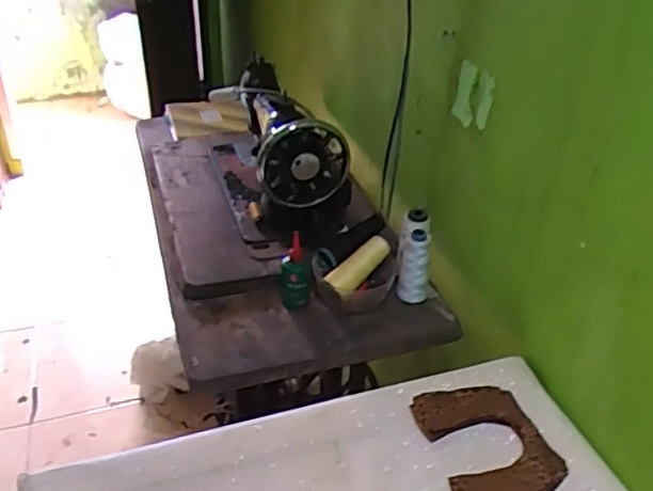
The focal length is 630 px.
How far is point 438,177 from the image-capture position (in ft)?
3.238

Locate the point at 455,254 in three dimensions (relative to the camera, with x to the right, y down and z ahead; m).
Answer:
(0.203, 0.014, 0.995)

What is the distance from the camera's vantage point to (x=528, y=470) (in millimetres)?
688

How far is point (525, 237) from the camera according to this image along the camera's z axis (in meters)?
0.801

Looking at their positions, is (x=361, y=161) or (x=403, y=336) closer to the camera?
(x=403, y=336)

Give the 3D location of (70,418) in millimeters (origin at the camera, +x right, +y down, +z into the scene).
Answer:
(-677, 459, 1669)

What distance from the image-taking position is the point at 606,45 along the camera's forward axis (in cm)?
62.0

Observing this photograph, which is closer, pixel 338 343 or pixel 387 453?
pixel 387 453

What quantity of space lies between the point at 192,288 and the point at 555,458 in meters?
0.539

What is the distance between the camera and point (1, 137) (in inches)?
97.33

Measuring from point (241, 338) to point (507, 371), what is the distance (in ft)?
1.171

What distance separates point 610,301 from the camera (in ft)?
2.211

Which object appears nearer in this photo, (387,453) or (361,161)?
(387,453)

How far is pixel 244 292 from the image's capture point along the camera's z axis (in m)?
0.935

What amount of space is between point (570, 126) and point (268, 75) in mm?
622

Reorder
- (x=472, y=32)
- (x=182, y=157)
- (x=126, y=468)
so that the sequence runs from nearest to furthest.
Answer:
(x=126, y=468) < (x=472, y=32) < (x=182, y=157)

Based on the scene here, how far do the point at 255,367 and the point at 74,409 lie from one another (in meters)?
1.066

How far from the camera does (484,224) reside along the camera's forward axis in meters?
0.900

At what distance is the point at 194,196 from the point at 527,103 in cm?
59.9

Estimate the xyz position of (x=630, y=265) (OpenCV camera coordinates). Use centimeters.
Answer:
(30.8, 2.0, 63.9)

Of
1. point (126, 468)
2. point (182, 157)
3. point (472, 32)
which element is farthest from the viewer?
point (182, 157)

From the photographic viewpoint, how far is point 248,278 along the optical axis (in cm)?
95.3

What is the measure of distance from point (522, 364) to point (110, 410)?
120.3 centimetres
